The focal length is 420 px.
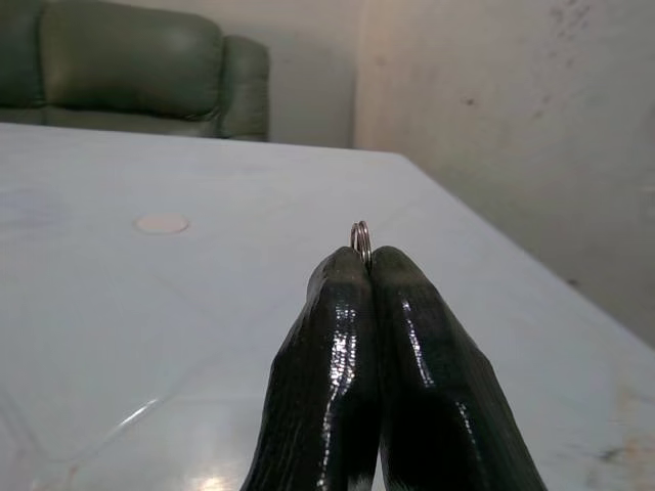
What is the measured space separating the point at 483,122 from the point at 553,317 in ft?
1.889

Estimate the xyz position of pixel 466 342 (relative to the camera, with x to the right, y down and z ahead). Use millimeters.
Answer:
(22, 16, 66)

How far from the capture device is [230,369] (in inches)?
9.13

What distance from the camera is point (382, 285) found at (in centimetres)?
7.6

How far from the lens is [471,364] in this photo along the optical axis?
63 millimetres

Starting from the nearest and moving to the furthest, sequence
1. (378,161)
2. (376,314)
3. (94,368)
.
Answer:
(376,314) → (94,368) → (378,161)

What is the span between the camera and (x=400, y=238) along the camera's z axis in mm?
427

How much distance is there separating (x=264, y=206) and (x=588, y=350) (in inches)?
13.04

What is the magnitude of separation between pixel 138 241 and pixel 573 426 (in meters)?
0.336

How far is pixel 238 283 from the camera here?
0.313 m

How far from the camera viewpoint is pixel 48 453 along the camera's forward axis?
17.6cm

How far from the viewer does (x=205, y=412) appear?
204mm

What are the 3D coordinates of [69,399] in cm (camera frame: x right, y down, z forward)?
(-12.6, 7.7, 20.1)

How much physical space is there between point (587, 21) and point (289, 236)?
519 mm

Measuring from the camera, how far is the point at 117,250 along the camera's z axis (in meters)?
0.338

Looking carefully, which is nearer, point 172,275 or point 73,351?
point 73,351

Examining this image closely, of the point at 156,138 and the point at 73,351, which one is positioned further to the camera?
the point at 156,138
